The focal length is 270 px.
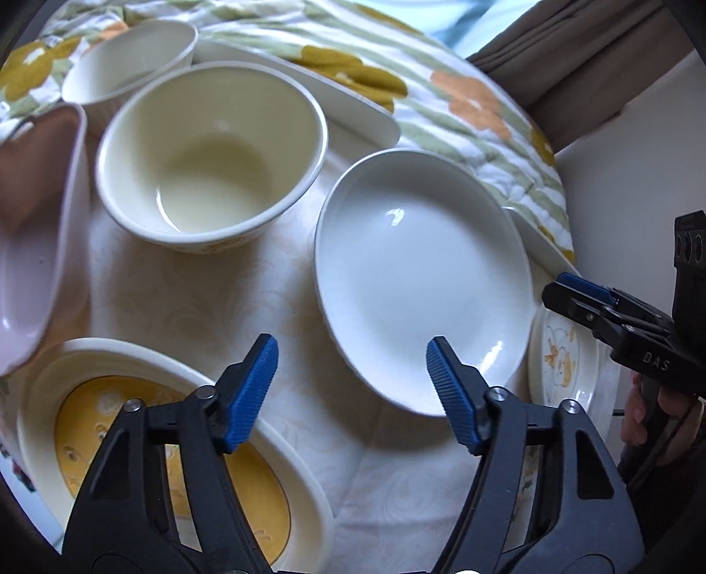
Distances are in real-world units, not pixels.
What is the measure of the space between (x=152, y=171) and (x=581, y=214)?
3.807 feet

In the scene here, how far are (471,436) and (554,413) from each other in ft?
0.100

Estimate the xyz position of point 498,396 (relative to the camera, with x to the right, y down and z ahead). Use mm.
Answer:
(46, 39, 70)

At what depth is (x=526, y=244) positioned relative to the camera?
227 millimetres

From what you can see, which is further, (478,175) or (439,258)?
(478,175)

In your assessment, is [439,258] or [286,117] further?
[439,258]

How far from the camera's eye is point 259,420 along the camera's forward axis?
0.101 meters

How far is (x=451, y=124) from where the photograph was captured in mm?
551

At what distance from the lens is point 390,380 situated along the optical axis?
15.8 centimetres

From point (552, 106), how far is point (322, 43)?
3.319 feet

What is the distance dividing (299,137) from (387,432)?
0.180 m

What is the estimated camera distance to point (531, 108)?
866 mm

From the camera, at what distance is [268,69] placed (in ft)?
0.388

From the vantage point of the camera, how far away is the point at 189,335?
125 mm

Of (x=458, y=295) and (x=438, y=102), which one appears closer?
(x=458, y=295)

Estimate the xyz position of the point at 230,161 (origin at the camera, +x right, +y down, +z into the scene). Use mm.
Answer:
(-77, -69, 148)

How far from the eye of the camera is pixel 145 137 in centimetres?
10.2

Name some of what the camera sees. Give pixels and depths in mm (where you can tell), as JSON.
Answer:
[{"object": "pale pink squarish matte bowl", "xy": [31, 230]}, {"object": "smooth cream round bowl", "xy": [212, 149], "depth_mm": 141}, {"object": "plain white glossy ceramic plate", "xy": [419, 274], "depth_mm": 190}, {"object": "desk", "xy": [274, 282], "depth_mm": 152}]
